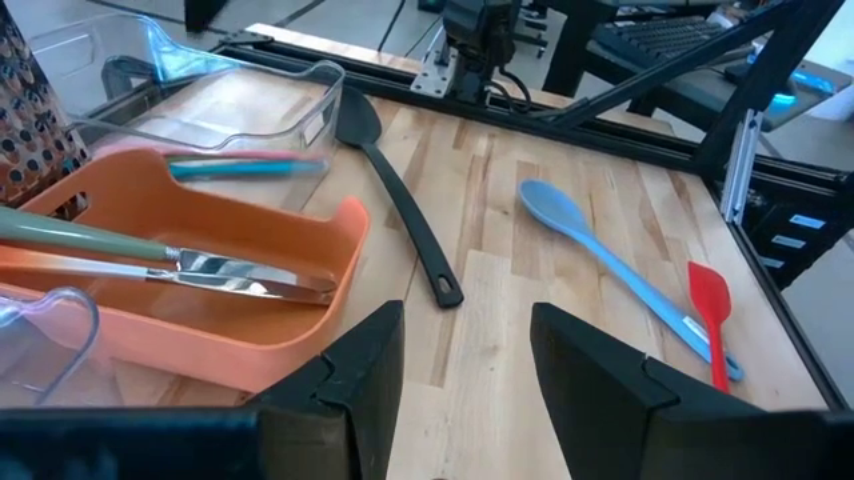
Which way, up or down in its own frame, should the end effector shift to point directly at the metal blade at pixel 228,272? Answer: Down.
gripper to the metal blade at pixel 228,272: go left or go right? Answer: Left.
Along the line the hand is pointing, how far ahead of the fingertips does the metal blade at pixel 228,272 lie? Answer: 17.7 cm.
